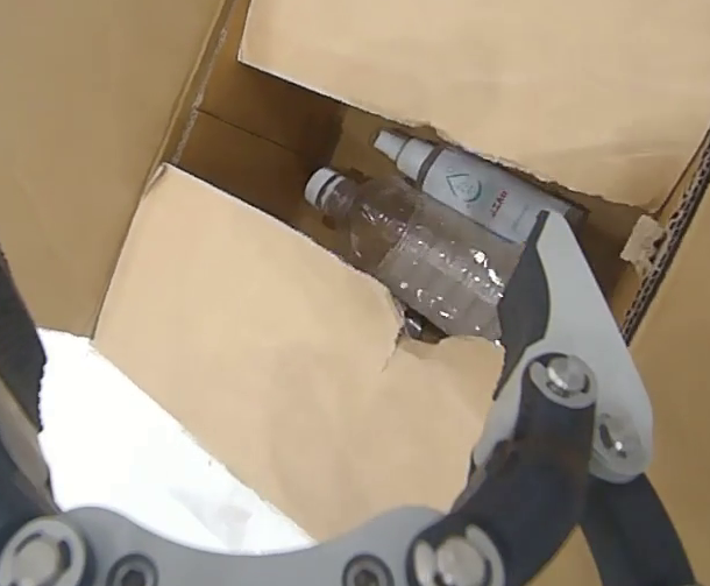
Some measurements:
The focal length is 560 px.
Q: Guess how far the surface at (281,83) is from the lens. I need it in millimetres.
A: Maybe 333mm.
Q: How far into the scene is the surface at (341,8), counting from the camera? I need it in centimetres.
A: 26.3cm from the camera.
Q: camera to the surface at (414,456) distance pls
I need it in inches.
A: 9.7in or so.
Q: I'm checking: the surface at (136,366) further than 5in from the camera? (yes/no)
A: yes
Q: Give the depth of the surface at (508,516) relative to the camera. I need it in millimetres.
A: Maybe 74mm.
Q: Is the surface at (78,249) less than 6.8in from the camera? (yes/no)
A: no
